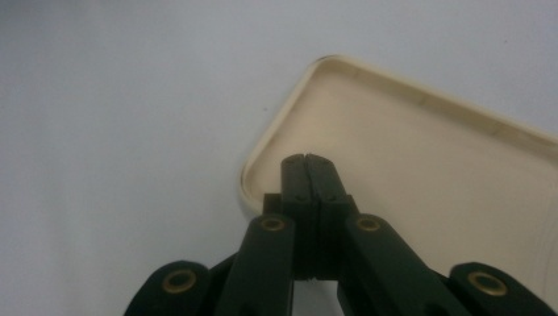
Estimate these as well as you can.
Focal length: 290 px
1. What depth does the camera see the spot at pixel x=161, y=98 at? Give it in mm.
144 millimetres
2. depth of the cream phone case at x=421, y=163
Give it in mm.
119 millimetres
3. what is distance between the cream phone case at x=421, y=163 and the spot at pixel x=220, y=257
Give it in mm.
91 millimetres
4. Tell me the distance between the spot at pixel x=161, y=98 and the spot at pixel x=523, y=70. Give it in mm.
174 millimetres
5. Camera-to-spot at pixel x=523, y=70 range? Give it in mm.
132 millimetres
